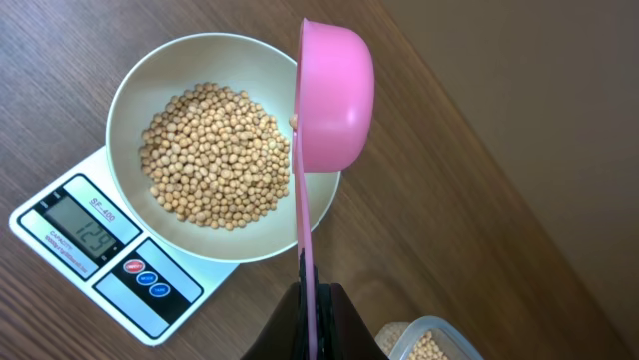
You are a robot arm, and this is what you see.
1. Does the display stretch wider than 0.01 metres?
a: No
b: Yes
b
2. Camera-to-scoop @ (x=335, y=76) range?
a: 0.03 metres
b: 0.13 metres
c: 0.06 metres
d: 0.28 metres
b
3. How long is the display from one end to the other?
a: 0.05 metres
b: 0.10 metres
a
